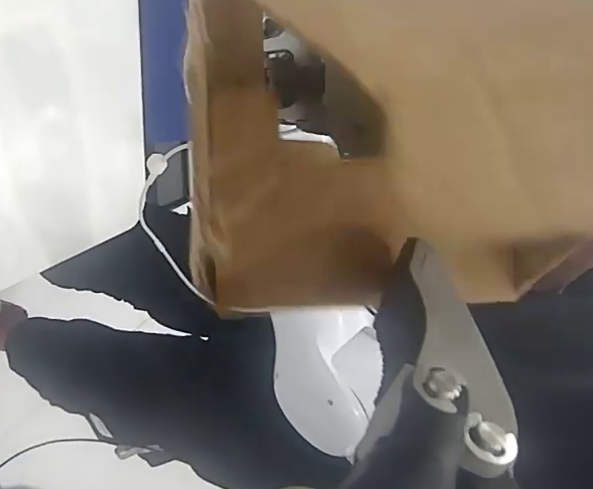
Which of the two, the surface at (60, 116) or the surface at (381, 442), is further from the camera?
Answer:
Probably the surface at (60, 116).
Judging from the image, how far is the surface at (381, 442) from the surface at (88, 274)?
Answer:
~95.2 cm
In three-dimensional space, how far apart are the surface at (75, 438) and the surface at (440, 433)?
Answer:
Best guess: 195.2 cm.
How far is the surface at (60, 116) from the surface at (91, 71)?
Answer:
7.9 cm
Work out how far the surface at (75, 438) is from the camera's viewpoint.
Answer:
Around 169.9 cm.
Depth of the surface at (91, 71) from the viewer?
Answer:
49.9 cm.
